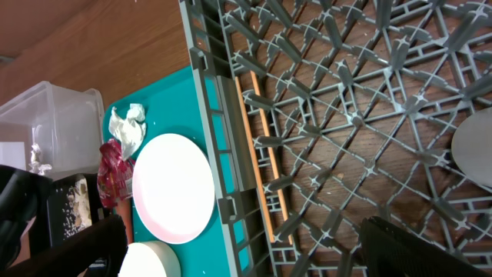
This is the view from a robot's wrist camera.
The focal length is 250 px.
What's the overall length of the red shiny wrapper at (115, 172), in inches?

5.0 in

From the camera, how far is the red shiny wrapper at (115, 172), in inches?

19.4 in

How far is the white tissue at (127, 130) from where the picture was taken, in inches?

18.4 in

